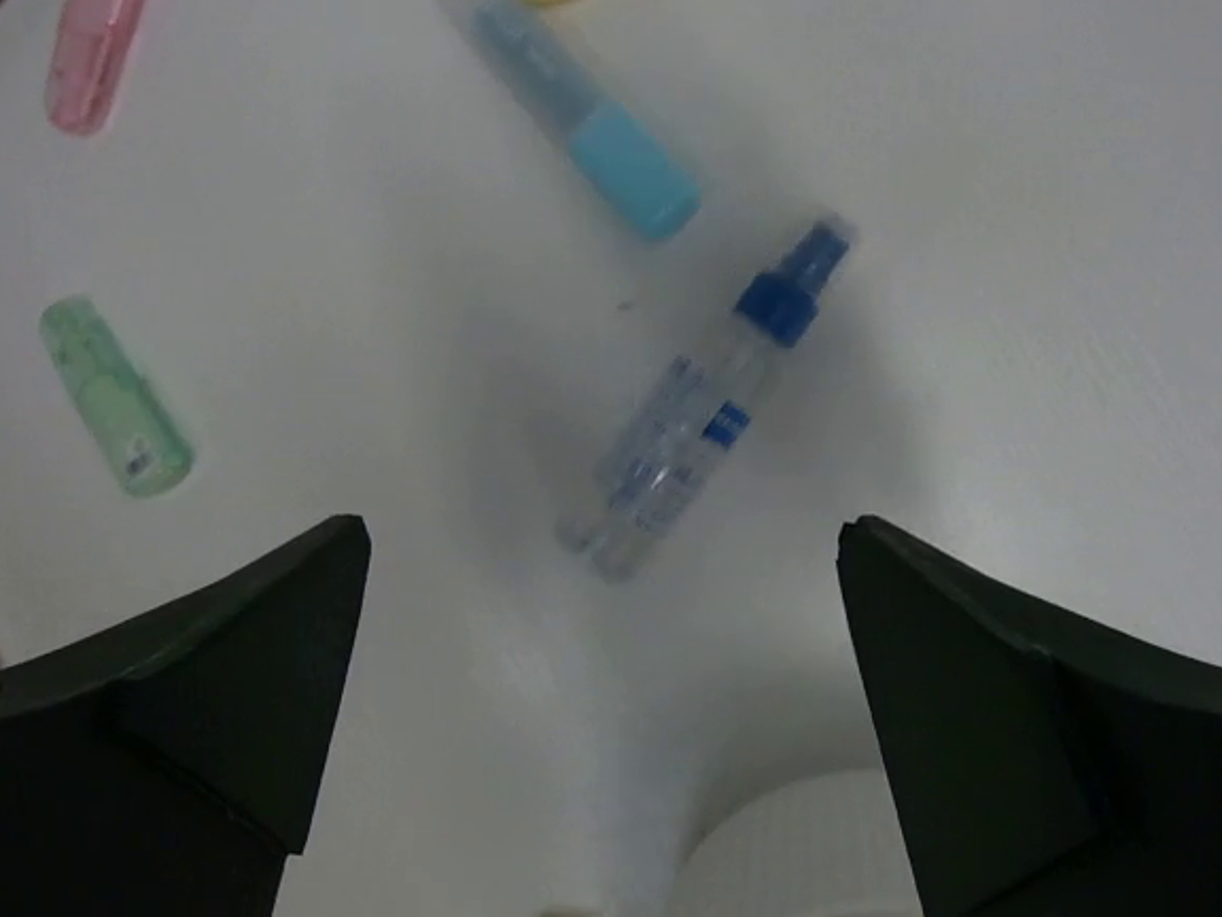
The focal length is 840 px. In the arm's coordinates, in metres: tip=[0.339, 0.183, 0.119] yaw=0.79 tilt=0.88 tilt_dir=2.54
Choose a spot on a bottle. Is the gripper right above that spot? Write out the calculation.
Bottle: pixel (707, 419)
Where the gripper would land: (689, 483)
Offset right in the picture ~ 0.006 m
Offset up in the picture ~ 0.022 m
Picture right, in the arm's axes = (cos(yaw), sin(yaw)) = (cos(0.79), sin(0.79)) = (0.704, 0.710)
Picture up, in the arm's axes = (-sin(yaw), cos(yaw)) = (-0.710, 0.704)
Move = offset right * picture right + offset up * picture up = 0.006 * (0.704, 0.710) + 0.022 * (-0.710, 0.704) = (-0.011, 0.020) m
Target = tip + move = (0.339, 0.183) + (-0.011, 0.020) = (0.328, 0.203) m
Length of the move = sqrt((-0.011)**2 + 0.020**2) = 0.023 m
Lined up (within 0.02 m)? 0.023 >= 0.02, so no
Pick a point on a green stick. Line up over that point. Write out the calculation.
Green stick: pixel (117, 398)
Where the gripper would land: (689, 483)
Offset right in the picture ~ -0.223 m
Offset up in the picture ~ 0.031 m
Picture right, in the arm's axes = (cos(yaw), sin(yaw)) = (cos(0.79), sin(0.79)) = (0.704, 0.710)
Picture up, in the arm's axes = (-sin(yaw), cos(yaw)) = (-0.710, 0.704)
Move = offset right * picture right + offset up * picture up = -0.223 * (0.704, 0.710) + 0.031 * (-0.710, 0.704) = (-0.179, -0.137) m
Target = tip + move = (0.339, 0.183) + (-0.179, -0.137) = (0.160, 0.046) m
Length of the move = sqrt((-0.179)**2 + (-0.137)**2) = 0.225 m
Already lined up (within 0.02 m)? 0.225 >= 0.02, so no
